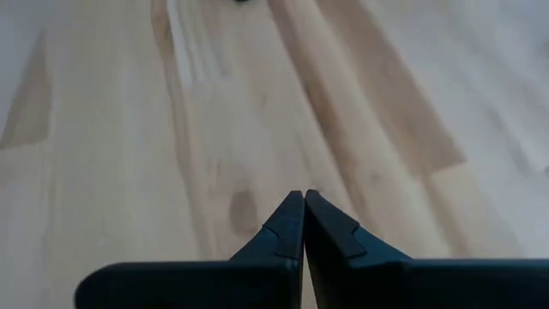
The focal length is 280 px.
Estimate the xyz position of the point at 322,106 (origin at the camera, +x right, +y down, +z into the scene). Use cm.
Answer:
(3.1, -3.5, 20.4)

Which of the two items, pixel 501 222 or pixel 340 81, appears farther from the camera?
pixel 340 81

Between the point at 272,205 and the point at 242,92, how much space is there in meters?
0.090

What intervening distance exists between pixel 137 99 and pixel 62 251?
0.109 m

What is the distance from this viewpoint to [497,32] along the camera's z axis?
0.790 feet

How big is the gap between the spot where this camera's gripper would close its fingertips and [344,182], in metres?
0.075

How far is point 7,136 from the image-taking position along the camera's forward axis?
0.190m

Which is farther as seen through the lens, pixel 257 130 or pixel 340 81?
pixel 340 81

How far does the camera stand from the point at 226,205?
17.0cm

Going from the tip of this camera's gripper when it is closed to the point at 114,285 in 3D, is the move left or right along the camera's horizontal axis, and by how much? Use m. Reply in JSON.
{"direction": "left", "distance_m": 0.031}

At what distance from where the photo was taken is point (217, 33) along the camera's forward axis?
0.236 metres

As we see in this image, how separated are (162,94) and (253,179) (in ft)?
0.319

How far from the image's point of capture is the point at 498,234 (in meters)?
0.165

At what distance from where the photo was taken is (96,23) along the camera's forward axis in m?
0.240

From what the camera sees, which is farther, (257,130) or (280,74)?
(280,74)

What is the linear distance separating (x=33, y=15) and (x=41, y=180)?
0.551 ft

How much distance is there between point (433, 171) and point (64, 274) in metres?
0.229

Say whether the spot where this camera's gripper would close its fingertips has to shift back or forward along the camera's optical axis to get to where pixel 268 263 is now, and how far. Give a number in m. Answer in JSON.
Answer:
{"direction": "back", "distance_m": 0.074}

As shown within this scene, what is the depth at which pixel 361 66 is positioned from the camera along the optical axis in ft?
0.726

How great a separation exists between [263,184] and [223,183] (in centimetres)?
2.6

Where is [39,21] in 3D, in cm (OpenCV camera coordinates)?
(-20.9, -11.6, 24.0)

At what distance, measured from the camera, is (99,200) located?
17.1 cm

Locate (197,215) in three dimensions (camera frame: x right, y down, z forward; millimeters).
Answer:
(-49, 36, 168)

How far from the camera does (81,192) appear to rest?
0.567 ft

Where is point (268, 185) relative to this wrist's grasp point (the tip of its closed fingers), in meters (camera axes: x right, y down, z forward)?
(-0.018, 0.001, 0.067)
